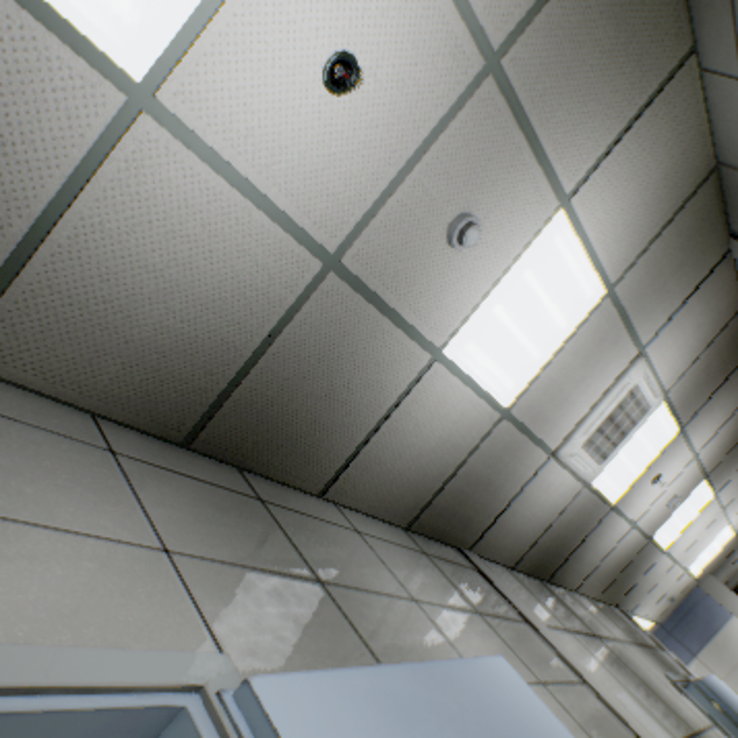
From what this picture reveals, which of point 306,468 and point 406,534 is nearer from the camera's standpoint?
point 306,468

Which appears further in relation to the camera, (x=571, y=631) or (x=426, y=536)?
(x=571, y=631)

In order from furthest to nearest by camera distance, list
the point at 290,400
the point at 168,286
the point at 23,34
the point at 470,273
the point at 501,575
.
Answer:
the point at 501,575 > the point at 470,273 > the point at 290,400 > the point at 168,286 > the point at 23,34

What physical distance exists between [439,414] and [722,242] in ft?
8.50

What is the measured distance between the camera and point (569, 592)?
7.27m

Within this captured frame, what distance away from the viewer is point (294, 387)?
9.66 feet

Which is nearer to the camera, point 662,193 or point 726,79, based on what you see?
point 726,79

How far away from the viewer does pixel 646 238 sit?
13.5ft

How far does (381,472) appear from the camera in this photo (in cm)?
375

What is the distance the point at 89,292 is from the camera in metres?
2.12

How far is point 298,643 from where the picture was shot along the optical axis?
2.05 metres

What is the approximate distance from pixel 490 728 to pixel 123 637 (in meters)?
1.20

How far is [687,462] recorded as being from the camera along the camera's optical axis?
7.28m

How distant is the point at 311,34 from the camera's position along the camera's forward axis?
82.6 inches

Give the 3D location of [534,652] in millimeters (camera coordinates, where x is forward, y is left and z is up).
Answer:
(4012, -982, -1697)

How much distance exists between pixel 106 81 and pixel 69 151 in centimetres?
22

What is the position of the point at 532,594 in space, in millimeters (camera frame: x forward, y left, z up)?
(5611, -1358, -1890)

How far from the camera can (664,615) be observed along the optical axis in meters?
11.6

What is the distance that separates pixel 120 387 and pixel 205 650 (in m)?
1.08

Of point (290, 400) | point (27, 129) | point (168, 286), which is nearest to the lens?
point (27, 129)

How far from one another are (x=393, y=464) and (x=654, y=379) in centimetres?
265

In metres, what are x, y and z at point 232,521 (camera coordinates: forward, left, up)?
(2.48, 0.52, -0.58)

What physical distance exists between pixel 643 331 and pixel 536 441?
3.60ft
